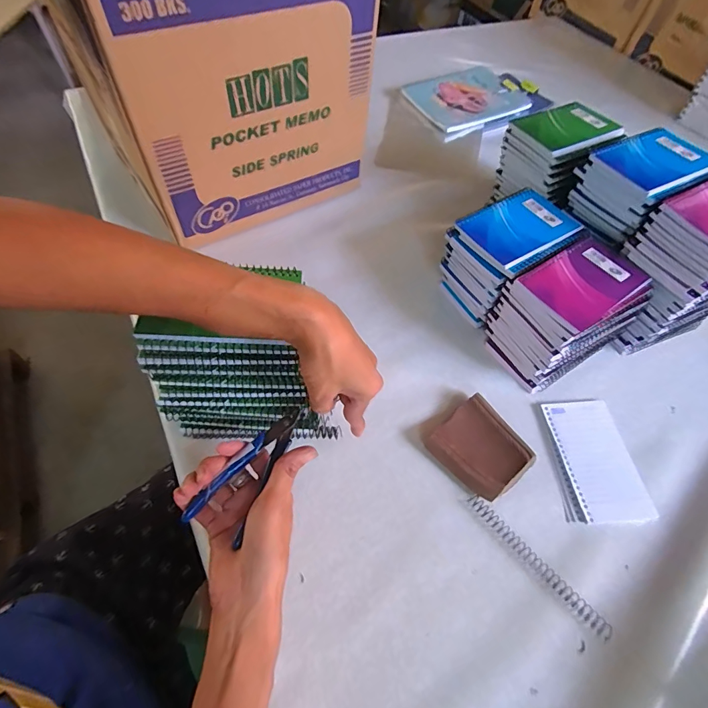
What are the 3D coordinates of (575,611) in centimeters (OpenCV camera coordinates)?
(19.5, 22.7, 35.6)

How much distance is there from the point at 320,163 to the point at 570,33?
1.037m

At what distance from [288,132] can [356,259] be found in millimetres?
180

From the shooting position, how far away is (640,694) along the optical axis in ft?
1.068

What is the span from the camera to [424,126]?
772 mm

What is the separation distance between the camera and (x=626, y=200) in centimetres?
44.7

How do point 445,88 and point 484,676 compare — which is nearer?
point 484,676

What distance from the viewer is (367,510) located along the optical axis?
0.394 metres

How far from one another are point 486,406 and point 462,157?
1.682ft

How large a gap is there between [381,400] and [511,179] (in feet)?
1.227

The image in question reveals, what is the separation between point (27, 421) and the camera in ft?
4.015

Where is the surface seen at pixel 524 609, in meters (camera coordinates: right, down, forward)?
(0.151, 0.227, 0.357)

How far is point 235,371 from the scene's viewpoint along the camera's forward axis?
34.6 centimetres

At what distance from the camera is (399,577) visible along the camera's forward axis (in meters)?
0.364

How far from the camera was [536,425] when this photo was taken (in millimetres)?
455

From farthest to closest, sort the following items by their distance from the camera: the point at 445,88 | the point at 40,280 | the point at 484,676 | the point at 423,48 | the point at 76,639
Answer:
1. the point at 423,48
2. the point at 445,88
3. the point at 76,639
4. the point at 484,676
5. the point at 40,280

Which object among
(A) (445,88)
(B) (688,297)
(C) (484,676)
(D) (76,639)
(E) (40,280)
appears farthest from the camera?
(A) (445,88)

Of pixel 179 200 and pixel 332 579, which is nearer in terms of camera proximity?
pixel 332 579

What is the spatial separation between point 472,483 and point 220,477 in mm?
240

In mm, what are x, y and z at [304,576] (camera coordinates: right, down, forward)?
(-44, 197, 356)

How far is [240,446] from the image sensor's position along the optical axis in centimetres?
35.2

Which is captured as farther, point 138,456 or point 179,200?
point 138,456

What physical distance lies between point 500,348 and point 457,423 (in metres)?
0.133
